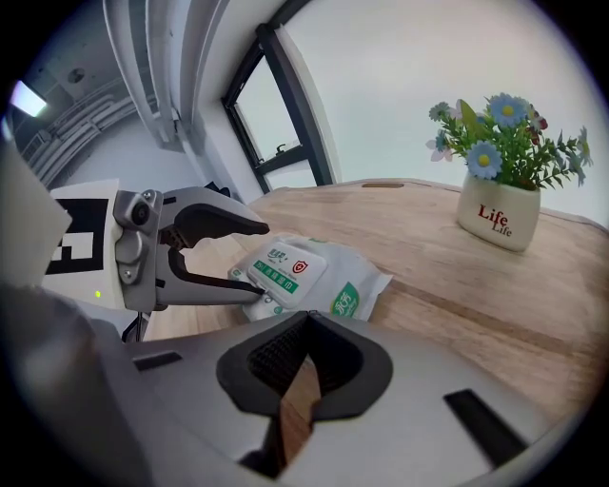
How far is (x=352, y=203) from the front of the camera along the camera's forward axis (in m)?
0.331

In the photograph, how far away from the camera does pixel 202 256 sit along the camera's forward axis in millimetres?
397

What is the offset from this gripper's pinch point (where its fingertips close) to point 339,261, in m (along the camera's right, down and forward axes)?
(0.037, -0.033, 0.035)

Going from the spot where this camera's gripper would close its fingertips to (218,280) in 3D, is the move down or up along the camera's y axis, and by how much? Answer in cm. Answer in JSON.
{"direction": "up", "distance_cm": 1.9}

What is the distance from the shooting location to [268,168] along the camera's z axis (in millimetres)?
1311

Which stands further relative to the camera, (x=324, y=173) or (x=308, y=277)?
(x=324, y=173)

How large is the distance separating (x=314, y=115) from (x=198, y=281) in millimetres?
974

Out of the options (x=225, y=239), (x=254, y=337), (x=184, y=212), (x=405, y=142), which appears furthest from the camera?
(x=405, y=142)

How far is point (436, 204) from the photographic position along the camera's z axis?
0.698 ft

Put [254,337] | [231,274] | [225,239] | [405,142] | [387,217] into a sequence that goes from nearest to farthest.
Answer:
1. [254,337]
2. [231,274]
3. [387,217]
4. [225,239]
5. [405,142]

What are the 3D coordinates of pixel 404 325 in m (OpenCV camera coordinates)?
(0.084, 0.074, 0.101)

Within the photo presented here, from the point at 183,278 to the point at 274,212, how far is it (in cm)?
40.4

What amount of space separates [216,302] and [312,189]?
522 mm

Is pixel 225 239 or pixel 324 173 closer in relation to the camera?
pixel 225 239

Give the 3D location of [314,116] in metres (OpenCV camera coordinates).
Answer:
(0.033, -0.733, 0.686)

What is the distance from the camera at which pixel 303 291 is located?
0.127m

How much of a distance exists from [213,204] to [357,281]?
15.3 centimetres

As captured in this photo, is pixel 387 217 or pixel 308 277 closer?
pixel 308 277

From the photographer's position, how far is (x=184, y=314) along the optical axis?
203 millimetres

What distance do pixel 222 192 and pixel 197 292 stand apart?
1690mm

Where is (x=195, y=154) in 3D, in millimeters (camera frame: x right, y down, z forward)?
(-1498, -1151, 1437)

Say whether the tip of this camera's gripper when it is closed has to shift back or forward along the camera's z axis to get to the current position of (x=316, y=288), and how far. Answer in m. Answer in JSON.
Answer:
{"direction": "forward", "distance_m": 0.019}

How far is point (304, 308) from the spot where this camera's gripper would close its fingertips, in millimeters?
18

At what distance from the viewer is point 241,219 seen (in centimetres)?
13.6

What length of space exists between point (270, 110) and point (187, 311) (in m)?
1.294

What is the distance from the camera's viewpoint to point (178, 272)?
0.314 feet

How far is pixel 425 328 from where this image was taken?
0.299 ft
